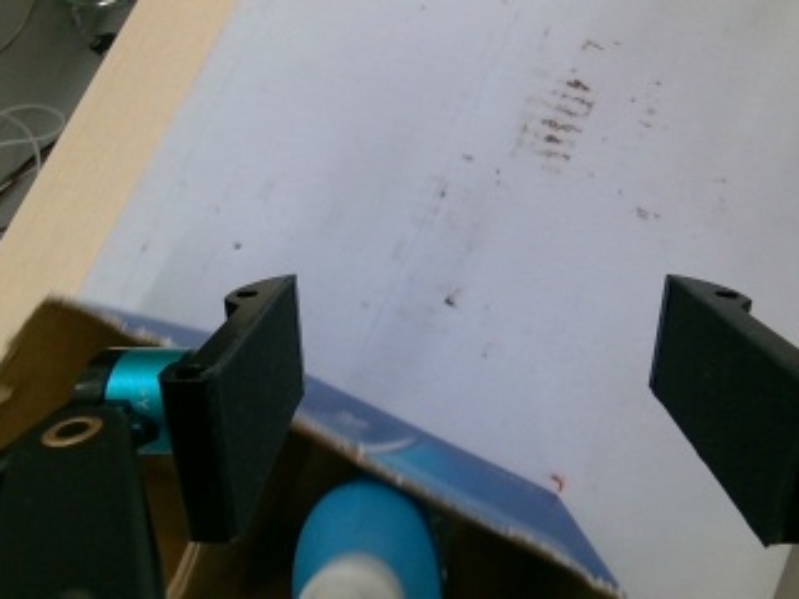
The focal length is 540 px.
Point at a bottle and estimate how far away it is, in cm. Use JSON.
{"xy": [365, 550], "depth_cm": 17.4}
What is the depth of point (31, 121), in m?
1.152
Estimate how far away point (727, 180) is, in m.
0.370
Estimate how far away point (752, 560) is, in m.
0.334
